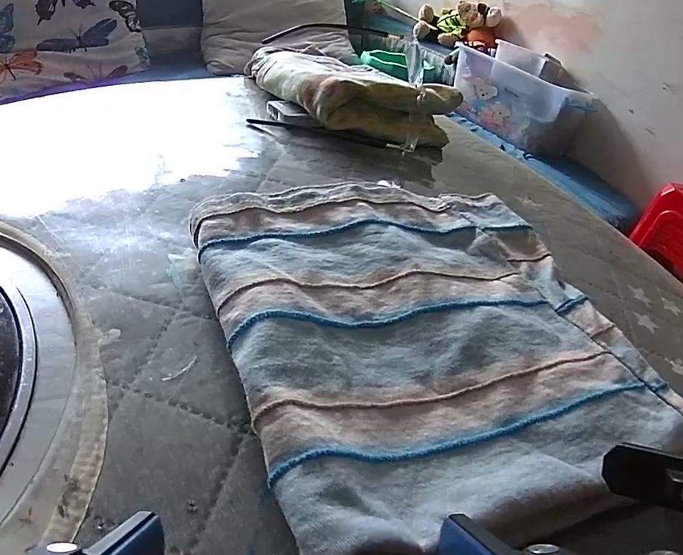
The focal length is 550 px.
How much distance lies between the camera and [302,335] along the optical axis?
210 mm

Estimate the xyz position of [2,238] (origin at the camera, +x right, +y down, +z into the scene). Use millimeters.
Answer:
(-194, -31, 275)

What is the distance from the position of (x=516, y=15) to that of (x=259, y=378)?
2.086 m

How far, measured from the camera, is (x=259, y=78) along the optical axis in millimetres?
556

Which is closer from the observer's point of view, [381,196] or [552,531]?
[552,531]

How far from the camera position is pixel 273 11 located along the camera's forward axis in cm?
190.2

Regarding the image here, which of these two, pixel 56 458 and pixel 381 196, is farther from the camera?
pixel 381 196

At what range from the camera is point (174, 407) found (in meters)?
0.200

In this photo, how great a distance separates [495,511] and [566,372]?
86 mm

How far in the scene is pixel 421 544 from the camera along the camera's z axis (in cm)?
15.1

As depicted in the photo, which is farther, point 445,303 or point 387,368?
point 445,303

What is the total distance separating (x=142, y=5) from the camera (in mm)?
1716

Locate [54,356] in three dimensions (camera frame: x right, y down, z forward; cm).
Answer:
(-12.5, 3.0, 21.5)

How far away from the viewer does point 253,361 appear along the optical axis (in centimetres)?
19.2

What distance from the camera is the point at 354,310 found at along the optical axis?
23.7 cm

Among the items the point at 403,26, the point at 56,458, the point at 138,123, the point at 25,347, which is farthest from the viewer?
the point at 403,26

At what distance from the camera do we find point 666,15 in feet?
4.523

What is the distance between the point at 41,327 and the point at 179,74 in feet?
5.539

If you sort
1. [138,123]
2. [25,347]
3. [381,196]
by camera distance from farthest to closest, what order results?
[138,123] → [381,196] → [25,347]

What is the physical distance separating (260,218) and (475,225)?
4.84 inches

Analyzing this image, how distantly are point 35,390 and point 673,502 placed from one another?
9.73 inches

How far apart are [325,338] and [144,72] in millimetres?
1783

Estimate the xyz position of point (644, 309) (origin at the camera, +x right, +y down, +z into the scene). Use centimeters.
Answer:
(22.7, 1.4, 36.8)
